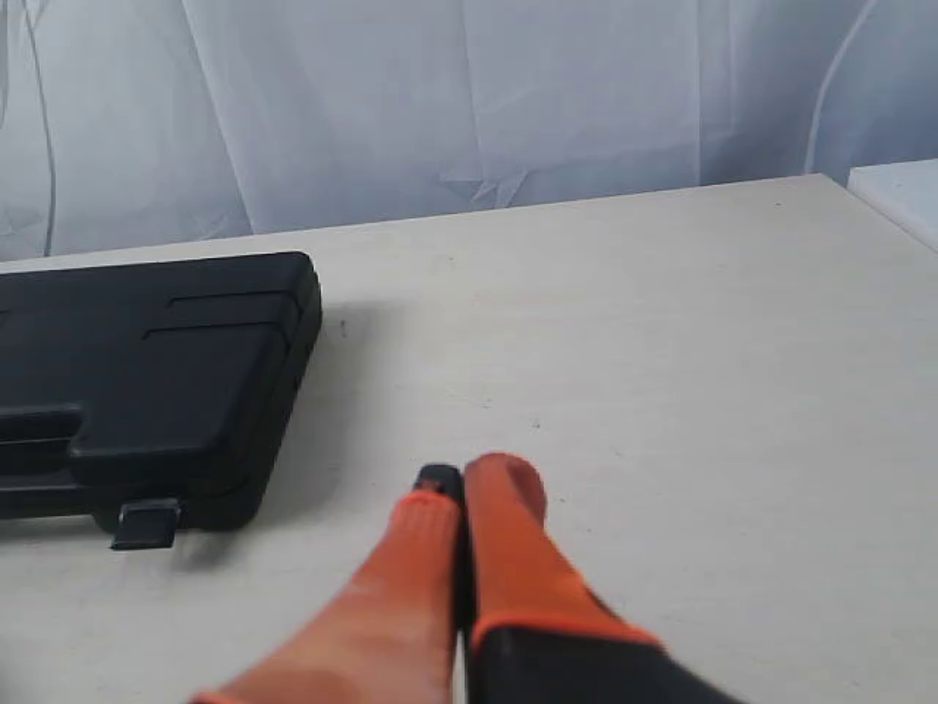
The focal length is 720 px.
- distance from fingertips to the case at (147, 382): 317mm
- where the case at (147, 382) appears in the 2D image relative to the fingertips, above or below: above
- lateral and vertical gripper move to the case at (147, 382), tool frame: left 167mm and down 94mm
